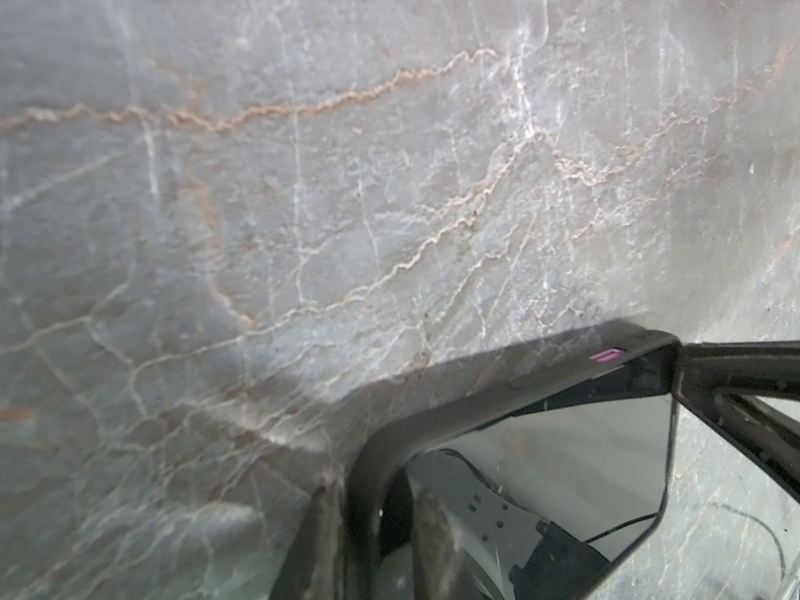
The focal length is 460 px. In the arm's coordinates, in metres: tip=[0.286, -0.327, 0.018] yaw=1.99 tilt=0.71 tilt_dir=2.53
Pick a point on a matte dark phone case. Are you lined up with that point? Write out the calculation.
Matte dark phone case: pixel (479, 402)
Spot straight below the gripper: (366, 506)
Offset right in the image ~ 0.038 m
Offset up in the image ~ 0.009 m
Image right, in the arm's axes = (cos(yaw), sin(yaw)) = (cos(1.99), sin(1.99)) = (-0.407, 0.913)
Image up, in the arm's axes = (-sin(yaw), cos(yaw)) = (-0.913, -0.407)
Move = offset right * image right + offset up * image up = 0.038 * (-0.407, 0.913) + 0.009 * (-0.913, -0.407) = (-0.024, 0.031) m
Target = tip + move = (0.286, -0.327) + (-0.024, 0.031) = (0.262, -0.296) m
Distance to move = sqrt((-0.024)**2 + 0.031**2) = 0.039 m
Lined up (within 0.02 m)? 0.039 >= 0.02, so no
